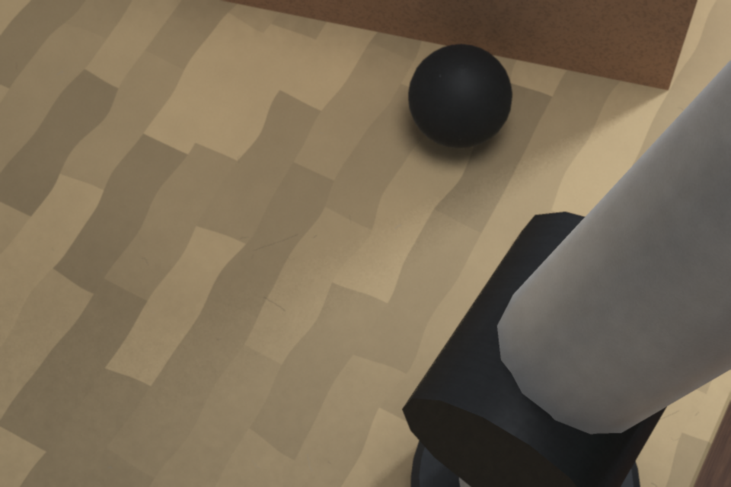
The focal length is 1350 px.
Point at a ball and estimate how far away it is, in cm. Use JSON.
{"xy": [460, 96], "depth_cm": 72.1}
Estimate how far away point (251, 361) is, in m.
0.711
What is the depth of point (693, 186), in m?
0.323
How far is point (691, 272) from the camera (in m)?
0.339
